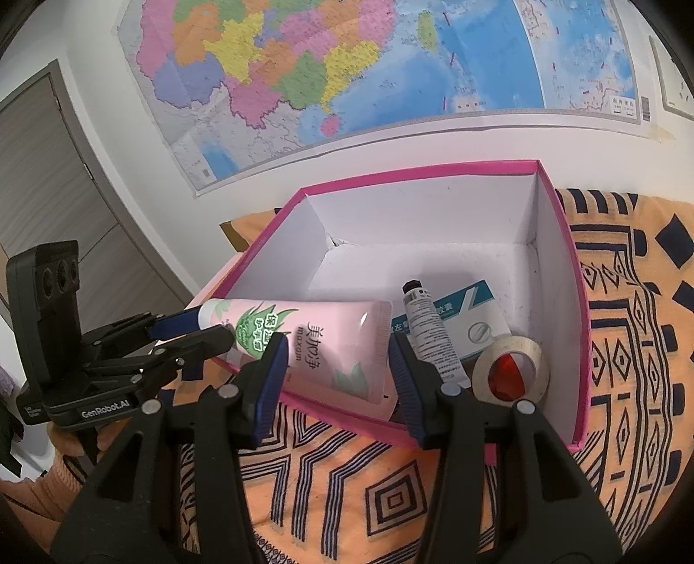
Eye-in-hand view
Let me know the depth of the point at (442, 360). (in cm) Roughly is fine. Roughly 17 cm
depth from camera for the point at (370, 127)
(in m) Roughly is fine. Roughly 0.30 m
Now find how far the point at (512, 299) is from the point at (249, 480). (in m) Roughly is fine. Roughly 0.31 m
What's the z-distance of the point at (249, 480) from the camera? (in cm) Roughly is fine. Roughly 19 cm
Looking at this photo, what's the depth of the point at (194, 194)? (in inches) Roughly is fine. Roughly 26 in
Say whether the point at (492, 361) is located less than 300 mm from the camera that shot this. Yes
